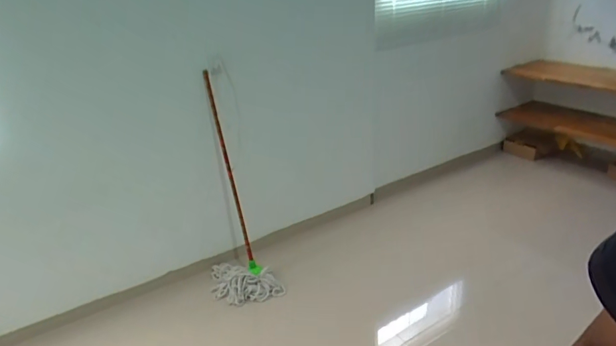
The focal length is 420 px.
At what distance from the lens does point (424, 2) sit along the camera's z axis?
1.81 metres

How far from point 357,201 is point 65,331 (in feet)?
5.67

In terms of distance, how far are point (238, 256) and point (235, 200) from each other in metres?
0.36

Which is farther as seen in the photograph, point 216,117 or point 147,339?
point 147,339

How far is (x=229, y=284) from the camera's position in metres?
2.02

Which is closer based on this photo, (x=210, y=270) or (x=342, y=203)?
(x=210, y=270)

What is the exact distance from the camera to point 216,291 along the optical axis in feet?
6.73

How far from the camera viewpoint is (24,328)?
1850 mm

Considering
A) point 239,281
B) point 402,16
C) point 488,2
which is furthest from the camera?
point 488,2

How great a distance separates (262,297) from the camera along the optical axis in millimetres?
2006

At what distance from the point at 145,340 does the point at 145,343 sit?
0.072 feet

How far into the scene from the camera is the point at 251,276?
2.02 meters

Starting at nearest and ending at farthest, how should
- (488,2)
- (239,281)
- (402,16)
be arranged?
(402,16), (239,281), (488,2)

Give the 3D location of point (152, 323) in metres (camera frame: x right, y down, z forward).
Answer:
(-0.790, 0.767, 2.121)

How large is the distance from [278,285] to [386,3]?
1.34 meters

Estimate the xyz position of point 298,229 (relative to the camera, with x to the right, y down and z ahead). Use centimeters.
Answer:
(-5.7, 33.3, 248.0)

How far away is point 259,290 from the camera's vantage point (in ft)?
6.58

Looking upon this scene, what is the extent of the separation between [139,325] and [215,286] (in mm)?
430

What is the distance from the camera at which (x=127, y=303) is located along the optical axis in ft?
6.62

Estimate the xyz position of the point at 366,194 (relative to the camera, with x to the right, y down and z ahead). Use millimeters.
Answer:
(383, 142, 2758)

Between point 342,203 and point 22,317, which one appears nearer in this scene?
point 22,317

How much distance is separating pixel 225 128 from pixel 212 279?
795 millimetres

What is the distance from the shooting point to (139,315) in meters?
2.07
